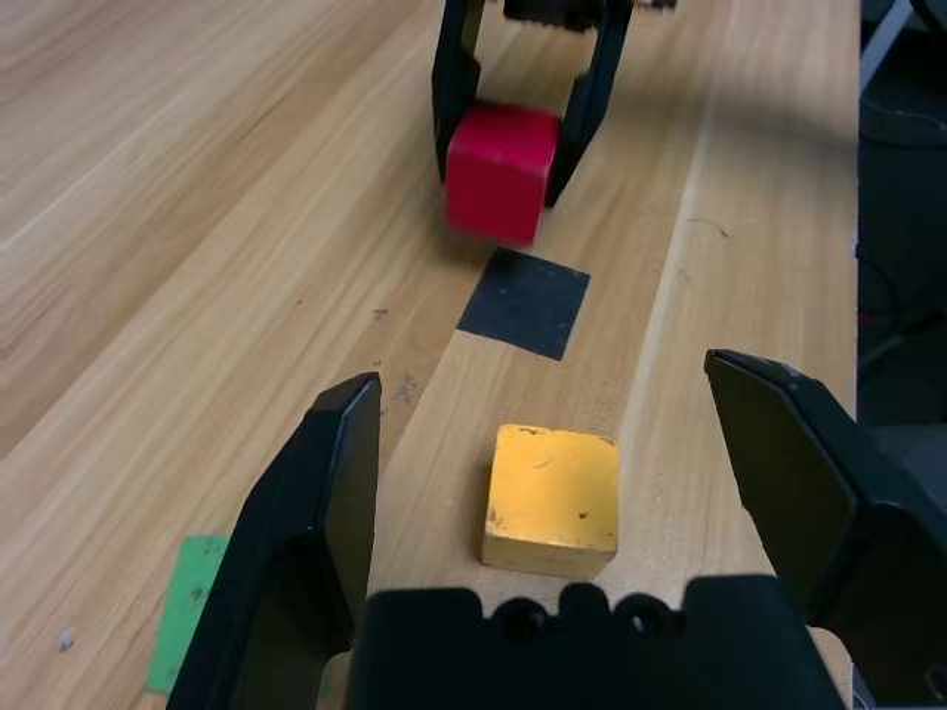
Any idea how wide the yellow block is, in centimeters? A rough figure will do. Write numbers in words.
four centimetres
